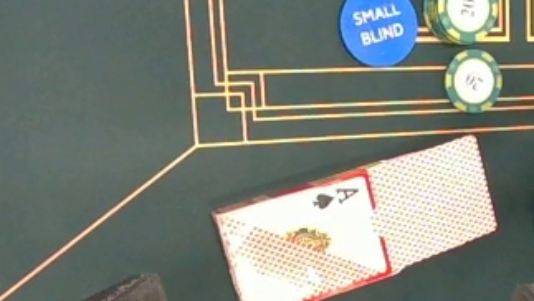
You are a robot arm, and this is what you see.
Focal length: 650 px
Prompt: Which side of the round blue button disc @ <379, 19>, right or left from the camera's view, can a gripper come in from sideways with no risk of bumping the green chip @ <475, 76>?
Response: Left

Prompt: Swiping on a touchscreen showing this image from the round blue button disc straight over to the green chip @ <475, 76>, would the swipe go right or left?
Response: Right

